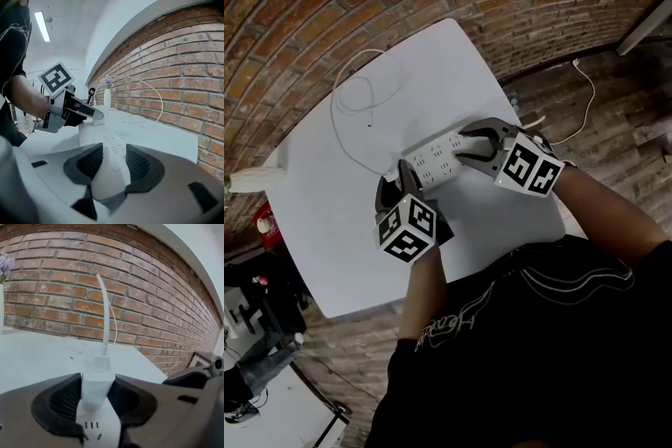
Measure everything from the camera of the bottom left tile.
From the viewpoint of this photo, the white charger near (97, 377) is 7.6 cm away.
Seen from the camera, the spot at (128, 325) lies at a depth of 45.2 cm.
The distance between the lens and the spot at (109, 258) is 31.8 cm.
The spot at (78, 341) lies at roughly 35.9 cm from the camera.
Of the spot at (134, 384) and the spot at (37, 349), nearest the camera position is the spot at (134, 384).
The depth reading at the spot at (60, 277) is 27.9 cm.
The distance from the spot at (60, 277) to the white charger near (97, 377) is 41.9 cm.
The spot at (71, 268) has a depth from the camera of 28.1 cm.
